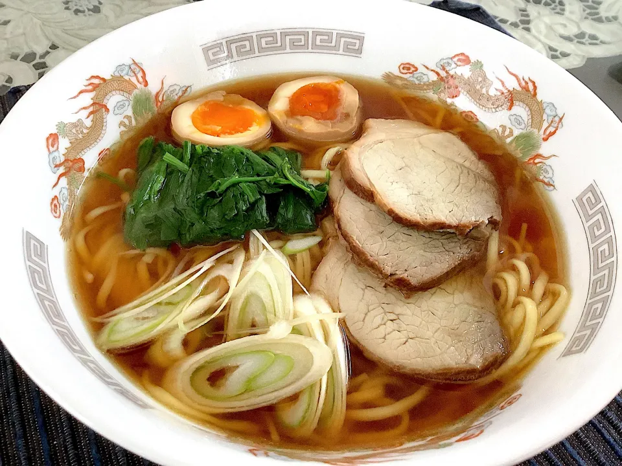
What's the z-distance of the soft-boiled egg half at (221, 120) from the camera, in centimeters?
27.3 centimeters.
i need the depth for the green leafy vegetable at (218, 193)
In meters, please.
0.240 meters.
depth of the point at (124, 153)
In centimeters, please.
26.6 centimeters.
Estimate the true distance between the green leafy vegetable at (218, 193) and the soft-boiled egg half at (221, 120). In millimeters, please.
45 millimeters.
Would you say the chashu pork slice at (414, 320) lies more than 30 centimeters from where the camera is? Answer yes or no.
No.
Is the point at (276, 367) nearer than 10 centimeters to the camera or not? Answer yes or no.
No.
